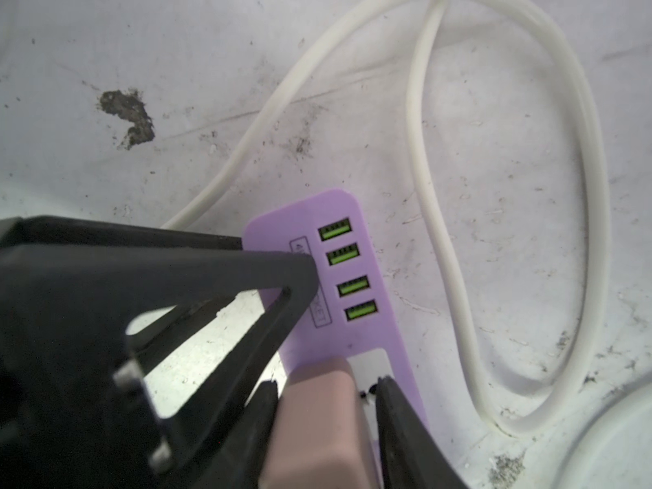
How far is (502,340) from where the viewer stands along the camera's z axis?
0.451ft

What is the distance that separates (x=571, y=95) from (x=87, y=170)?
9.24 inches

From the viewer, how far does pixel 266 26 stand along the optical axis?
0.13 m

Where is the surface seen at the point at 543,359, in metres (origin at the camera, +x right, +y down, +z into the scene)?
(0.107, 0.053, 0.138)

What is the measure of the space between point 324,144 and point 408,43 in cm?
5.8

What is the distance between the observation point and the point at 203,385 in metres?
0.08

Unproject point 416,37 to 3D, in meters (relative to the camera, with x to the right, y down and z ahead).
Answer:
(0.042, -0.091, 0.127)

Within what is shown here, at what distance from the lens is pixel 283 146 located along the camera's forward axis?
5.27 inches

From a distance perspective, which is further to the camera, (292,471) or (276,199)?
(276,199)

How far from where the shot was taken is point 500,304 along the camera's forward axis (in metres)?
0.14

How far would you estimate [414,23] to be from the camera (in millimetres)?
126

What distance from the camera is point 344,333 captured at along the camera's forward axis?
107mm

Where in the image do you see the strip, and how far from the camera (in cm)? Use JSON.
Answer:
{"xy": [344, 334], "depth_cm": 10.7}

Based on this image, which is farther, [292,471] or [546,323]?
[546,323]

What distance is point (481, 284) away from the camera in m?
0.14

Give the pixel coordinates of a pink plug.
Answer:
(315, 423)

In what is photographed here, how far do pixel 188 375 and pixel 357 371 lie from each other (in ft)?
0.31
